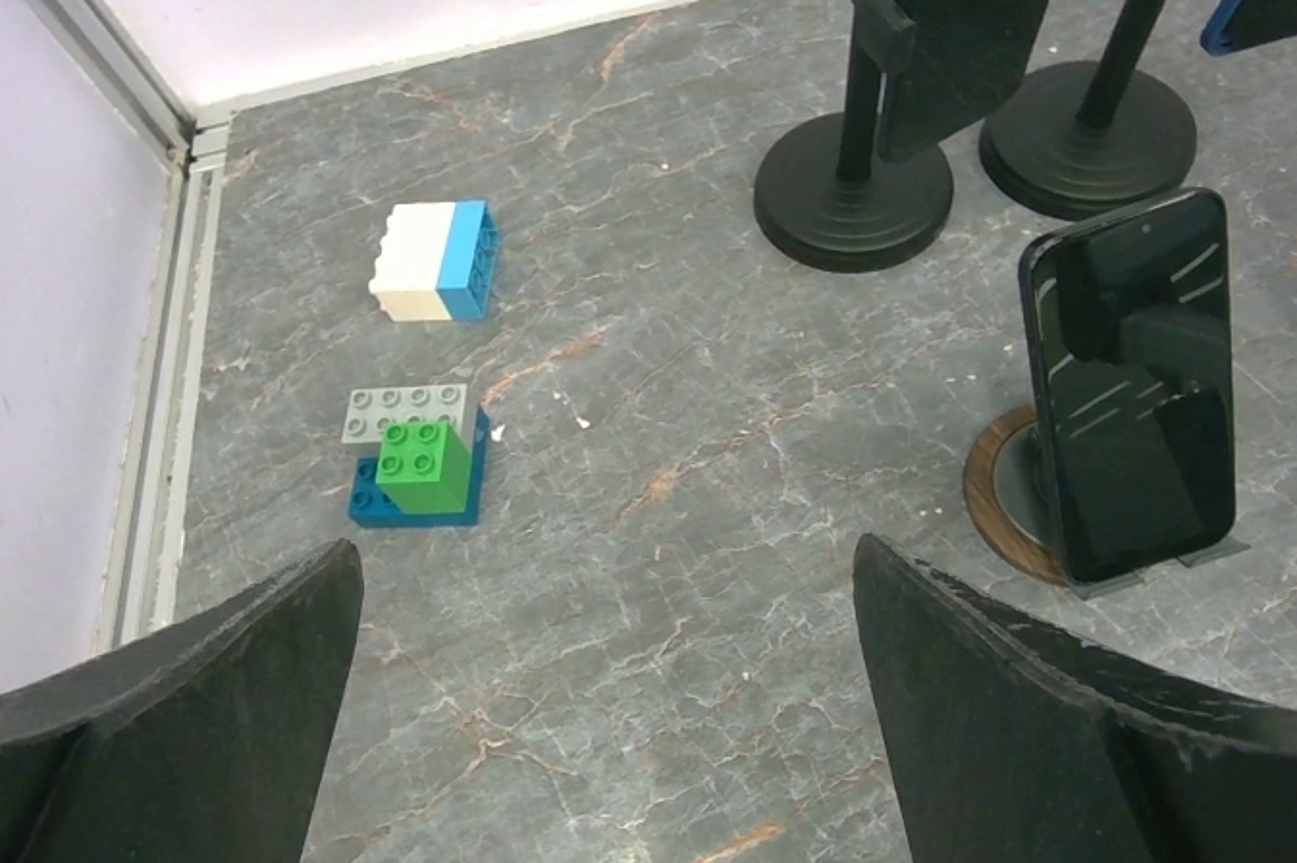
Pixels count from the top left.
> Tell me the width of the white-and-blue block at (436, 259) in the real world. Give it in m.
0.068m
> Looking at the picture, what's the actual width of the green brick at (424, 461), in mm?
46mm
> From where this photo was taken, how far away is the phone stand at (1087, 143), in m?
0.459m
